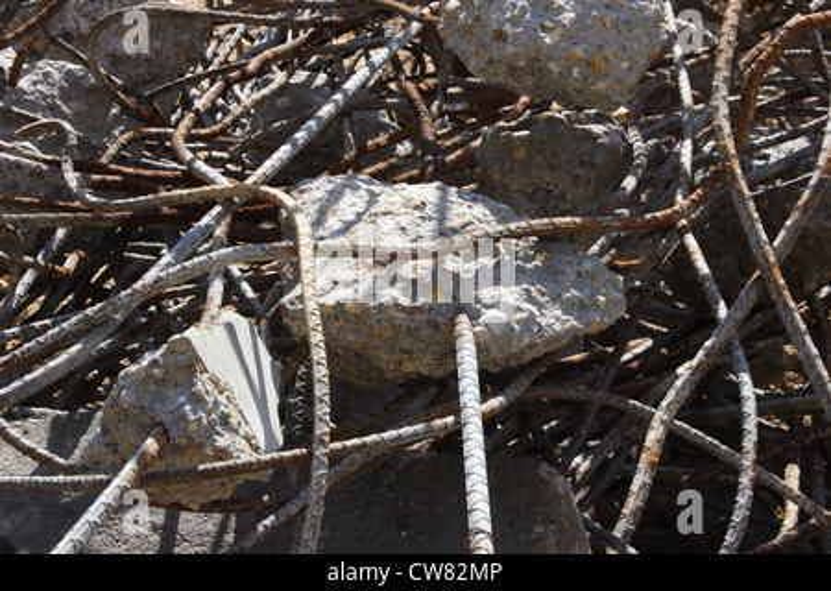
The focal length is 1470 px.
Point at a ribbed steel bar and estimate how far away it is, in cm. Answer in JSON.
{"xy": [473, 440], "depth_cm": 117.8}
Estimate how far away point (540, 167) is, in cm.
156.9
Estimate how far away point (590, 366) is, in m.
1.618
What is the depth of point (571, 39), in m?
1.468
